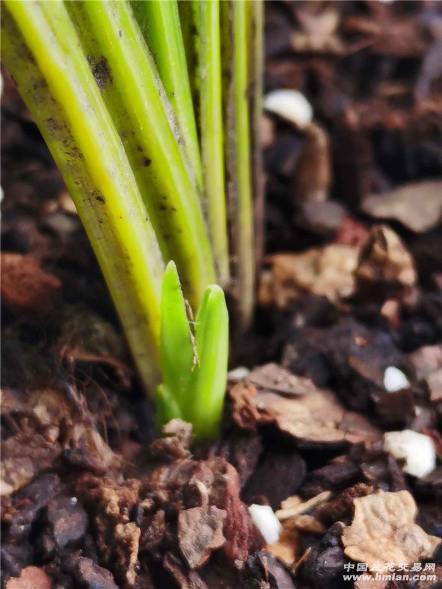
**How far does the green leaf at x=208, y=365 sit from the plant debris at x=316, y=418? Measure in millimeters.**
approximately 15 millimeters

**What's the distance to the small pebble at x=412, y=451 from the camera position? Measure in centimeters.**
approximately 10.1 centimeters

